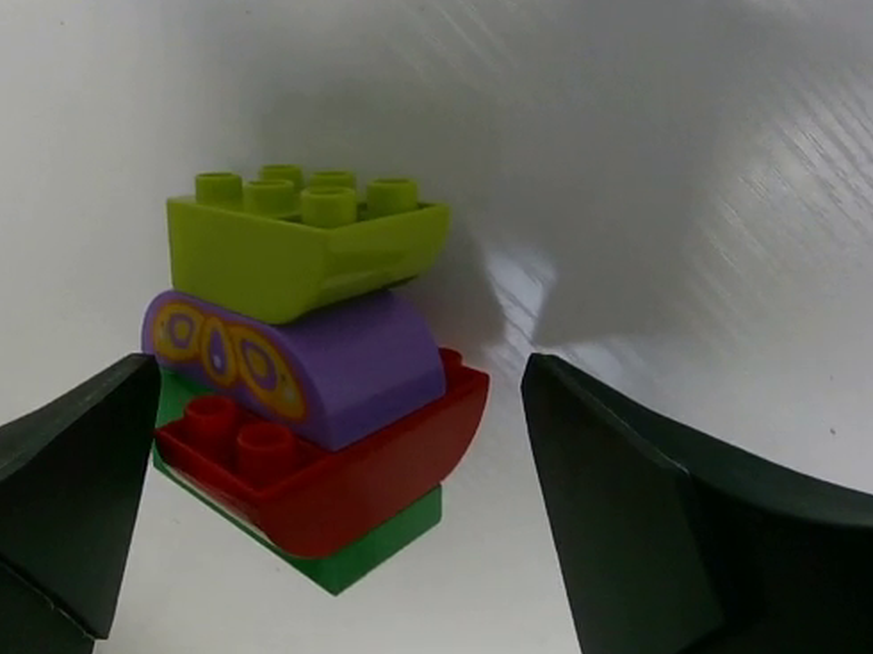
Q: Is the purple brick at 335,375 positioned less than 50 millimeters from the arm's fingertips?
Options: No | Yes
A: Yes
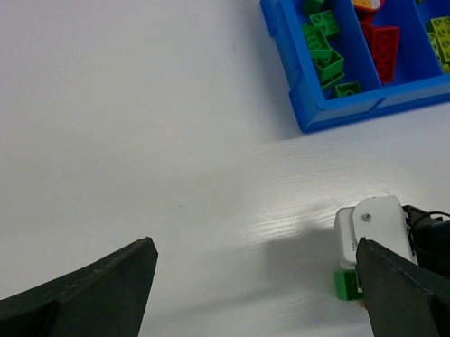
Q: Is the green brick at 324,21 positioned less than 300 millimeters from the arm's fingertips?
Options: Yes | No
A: No
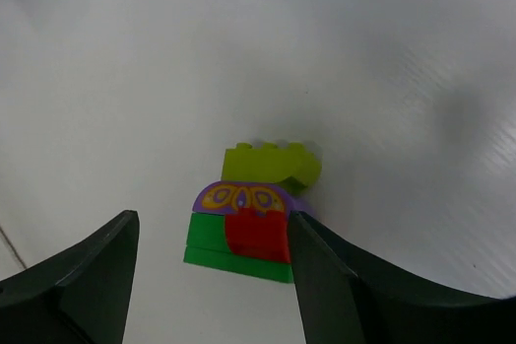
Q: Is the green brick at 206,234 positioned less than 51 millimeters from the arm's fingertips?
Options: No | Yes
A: No
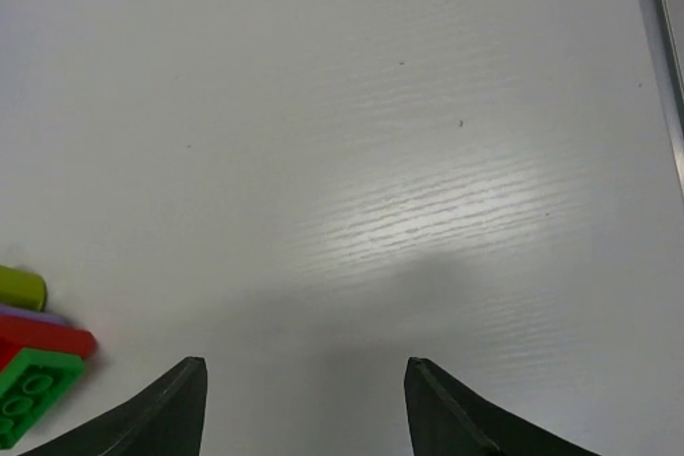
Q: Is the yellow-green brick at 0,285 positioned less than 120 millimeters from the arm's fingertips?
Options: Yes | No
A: No
